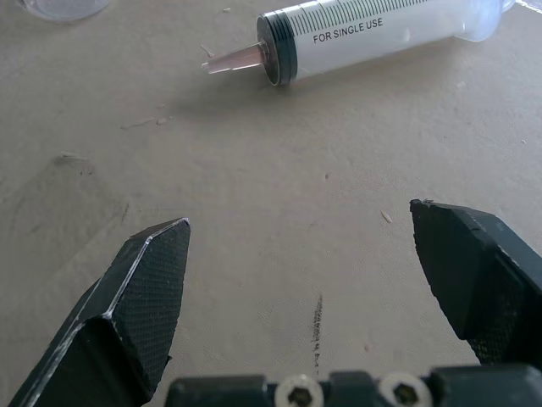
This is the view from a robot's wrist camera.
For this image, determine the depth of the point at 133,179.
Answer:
approx. 5.7in
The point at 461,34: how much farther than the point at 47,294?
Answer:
approx. 2.5in
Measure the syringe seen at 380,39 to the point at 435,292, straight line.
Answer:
approx. 5.6in
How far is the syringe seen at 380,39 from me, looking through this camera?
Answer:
approx. 6.8in
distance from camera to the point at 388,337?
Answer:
approx. 4.6in
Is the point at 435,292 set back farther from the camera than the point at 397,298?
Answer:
no
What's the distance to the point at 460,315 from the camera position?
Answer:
approx. 2.9in
